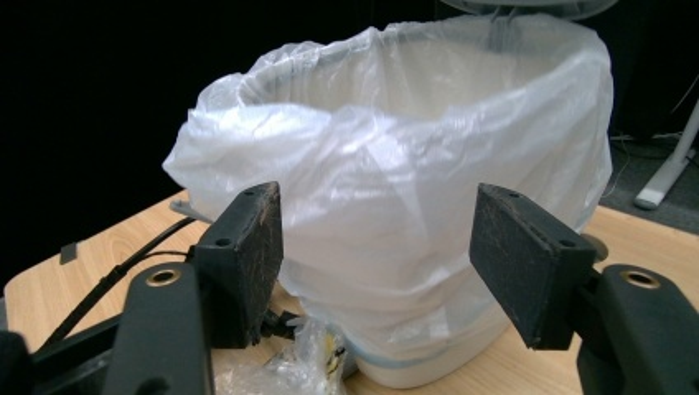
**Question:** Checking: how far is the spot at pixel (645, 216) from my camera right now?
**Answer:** 1273 mm

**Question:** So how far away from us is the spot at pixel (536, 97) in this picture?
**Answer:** 161 mm

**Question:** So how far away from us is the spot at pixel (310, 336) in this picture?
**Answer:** 269 mm

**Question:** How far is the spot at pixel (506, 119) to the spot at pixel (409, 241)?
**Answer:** 67 mm

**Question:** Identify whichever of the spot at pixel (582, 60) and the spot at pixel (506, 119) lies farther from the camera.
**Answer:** the spot at pixel (582, 60)

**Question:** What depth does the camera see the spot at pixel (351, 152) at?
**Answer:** 144 mm

